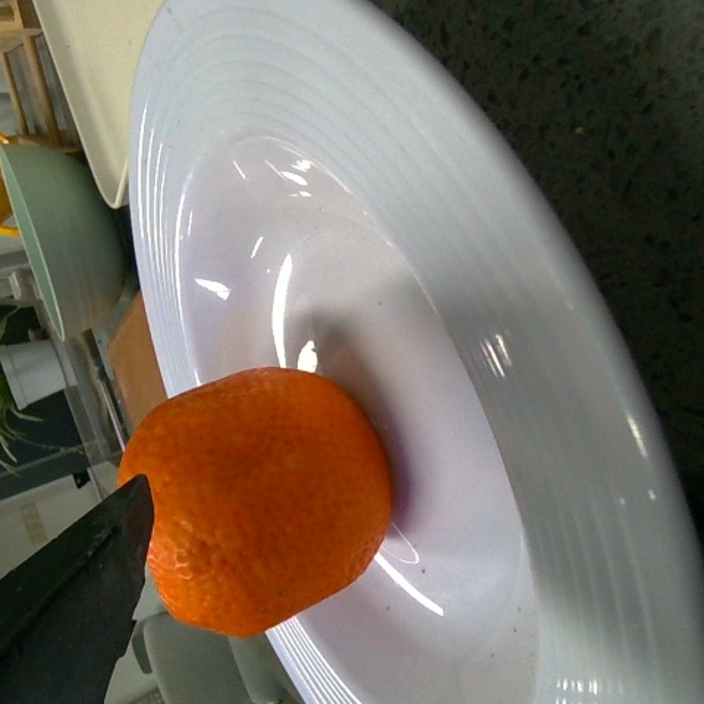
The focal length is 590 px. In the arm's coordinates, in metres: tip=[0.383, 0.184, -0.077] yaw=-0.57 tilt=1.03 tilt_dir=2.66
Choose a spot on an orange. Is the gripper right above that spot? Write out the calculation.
Orange: at (263, 462)
Spot straight below the gripper: (520, 427)
Gap right in the picture ≈ -0.040 m
Gap up in the picture ≈ -0.026 m
Picture right, in the arm's axes = (cos(yaw), sin(yaw)) = (cos(-0.57), sin(-0.57)) = (0.842, -0.540)
Picture up, in the arm's axes = (-sin(yaw), cos(yaw)) = (0.540, 0.842)
Move = gap right × picture right + gap up × picture up = -0.040 × (0.842, -0.540) + (-0.026) × (0.540, 0.842) = (-0.048, 0.000) m
Goal = tip + move = (0.383, 0.184) + (-0.048, 0.000) = (0.335, 0.184) m
Distance to move = √((-0.048)² + 0.000²) = 0.048 m
Lined up (within 0.02 m)? 0.048 ≥ 0.02, so no
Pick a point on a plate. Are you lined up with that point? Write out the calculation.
Plate: at (338, 220)
Spot straight below the gripper: (520, 427)
Gap right in the picture ≈ -0.059 m
Gap up in the picture ≈ 0.023 m
Picture right, in the arm's axes = (cos(yaw), sin(yaw)) = (cos(-0.57), sin(-0.57)) = (0.842, -0.540)
Picture up, in the arm's axes = (-sin(yaw), cos(yaw)) = (0.540, 0.842)
Move = gap right × picture right + gap up × picture up = -0.059 × (0.842, -0.540) + 0.023 × (0.540, 0.842) = (-0.037, 0.051) m
Goal = tip + move = (0.383, 0.184) + (-0.037, 0.051) = (0.346, 0.235) m
Distance to move = √((-0.037)² + 0.051²) = 0.063 m
Lined up (within 0.02 m)? 0.063 ≥ 0.02, so no
